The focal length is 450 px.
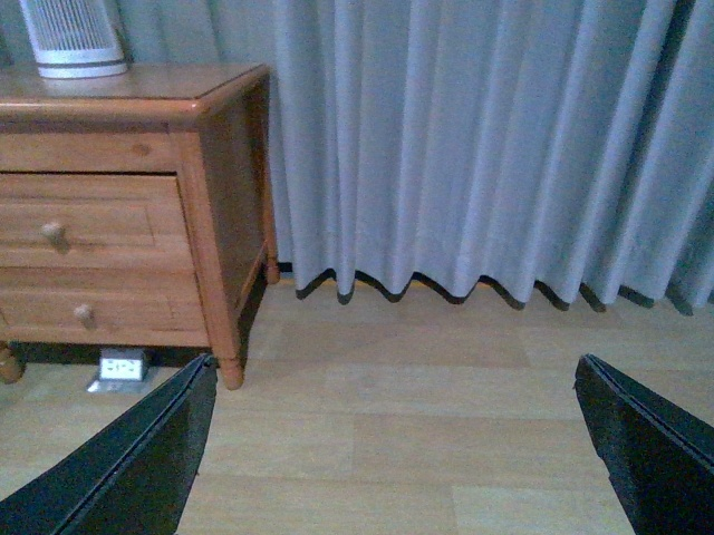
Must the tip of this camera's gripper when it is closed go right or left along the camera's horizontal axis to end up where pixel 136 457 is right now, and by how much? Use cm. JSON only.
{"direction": "left", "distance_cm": 4.3}

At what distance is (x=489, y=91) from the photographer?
0.77 m

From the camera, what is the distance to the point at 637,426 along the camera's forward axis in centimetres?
8.1

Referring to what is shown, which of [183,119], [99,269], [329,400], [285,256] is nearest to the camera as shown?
[183,119]

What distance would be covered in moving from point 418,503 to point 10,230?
0.69 m

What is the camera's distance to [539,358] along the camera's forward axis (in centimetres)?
88.7

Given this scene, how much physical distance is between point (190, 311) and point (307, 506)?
0.33 meters

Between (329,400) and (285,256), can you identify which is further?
(285,256)

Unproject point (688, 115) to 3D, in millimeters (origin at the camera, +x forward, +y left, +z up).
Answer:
(757, -571, 272)

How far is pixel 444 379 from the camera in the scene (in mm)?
839

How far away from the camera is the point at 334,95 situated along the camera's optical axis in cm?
80.6

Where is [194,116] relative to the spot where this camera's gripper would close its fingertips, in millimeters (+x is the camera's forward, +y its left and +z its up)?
(427, 202, 209)

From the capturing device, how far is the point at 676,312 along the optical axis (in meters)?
1.01

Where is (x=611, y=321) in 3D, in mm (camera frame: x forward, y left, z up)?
(988, -570, -109)

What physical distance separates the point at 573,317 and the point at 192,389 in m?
1.06

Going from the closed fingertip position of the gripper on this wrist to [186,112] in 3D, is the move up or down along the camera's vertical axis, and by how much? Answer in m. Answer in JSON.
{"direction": "up", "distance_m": 0.214}

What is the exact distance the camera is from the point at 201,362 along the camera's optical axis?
95 millimetres

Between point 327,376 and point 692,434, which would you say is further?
point 327,376

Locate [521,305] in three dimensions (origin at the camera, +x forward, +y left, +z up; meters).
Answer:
(1.042, -0.386, -0.078)

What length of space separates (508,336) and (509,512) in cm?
39.6

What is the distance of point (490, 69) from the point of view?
2.462 ft

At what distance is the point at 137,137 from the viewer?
554mm

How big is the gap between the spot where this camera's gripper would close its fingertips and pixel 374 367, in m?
0.78

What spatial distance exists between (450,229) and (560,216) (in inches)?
8.81

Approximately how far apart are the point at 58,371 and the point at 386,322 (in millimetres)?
659

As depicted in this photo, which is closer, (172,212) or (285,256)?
(172,212)

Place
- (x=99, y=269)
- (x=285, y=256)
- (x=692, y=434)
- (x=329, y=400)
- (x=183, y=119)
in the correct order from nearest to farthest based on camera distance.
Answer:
(x=692, y=434), (x=183, y=119), (x=99, y=269), (x=329, y=400), (x=285, y=256)
